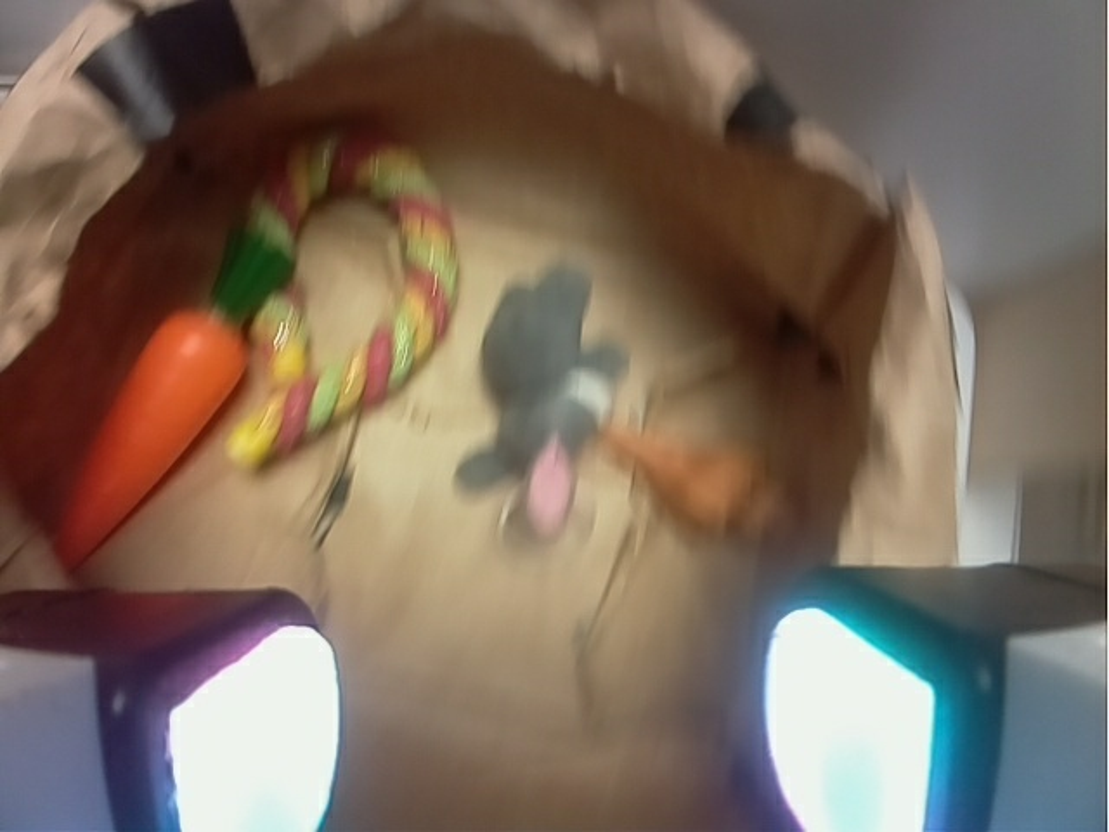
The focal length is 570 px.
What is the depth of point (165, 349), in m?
0.178
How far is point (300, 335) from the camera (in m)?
0.203
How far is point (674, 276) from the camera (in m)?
0.227
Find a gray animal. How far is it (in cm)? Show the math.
Pixel: (551, 389)
Endpoints: (503, 478), (587, 278)
Size in the image = sqrt((587 - 503)**2 + (478 - 278)**2) = 217 px
Actual size ~ 7.7 cm
Depth = focal length * actual size / size in the image = 570 * 7.7 / 217 = 20.2 cm
